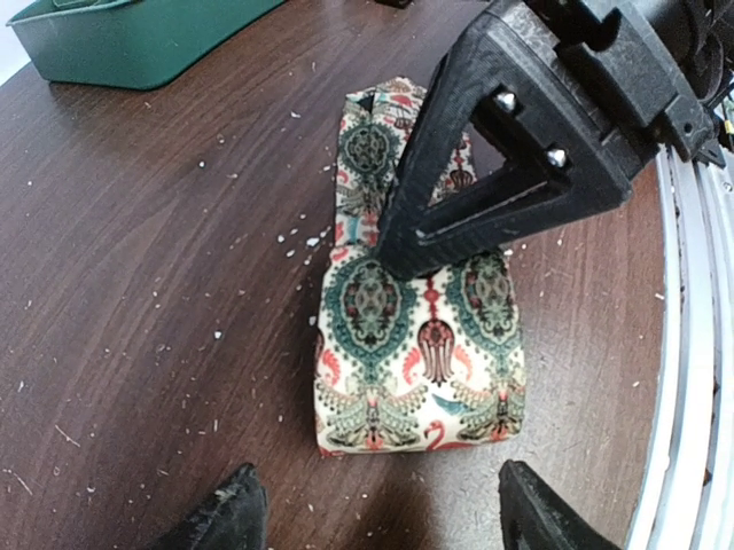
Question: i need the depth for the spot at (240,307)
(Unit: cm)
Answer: about 16.2 cm

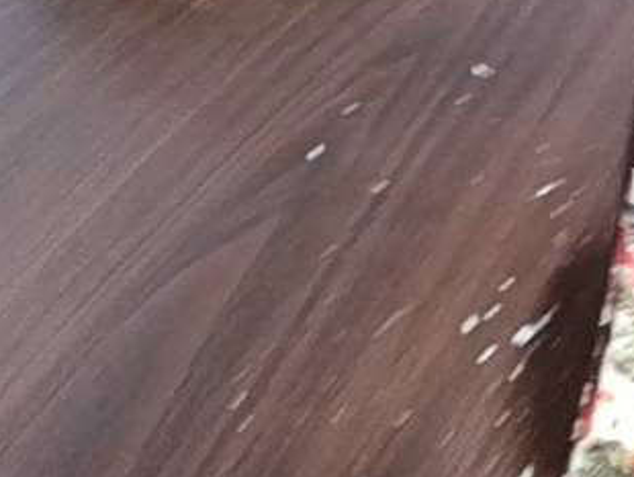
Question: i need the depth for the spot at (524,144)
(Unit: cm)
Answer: about 21.5 cm

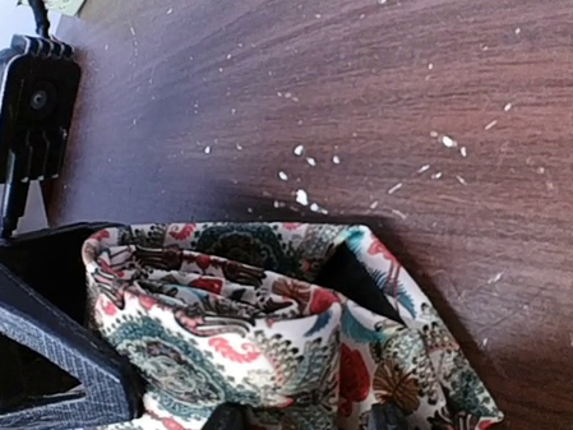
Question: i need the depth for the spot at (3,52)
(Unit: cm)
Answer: about 12.3 cm

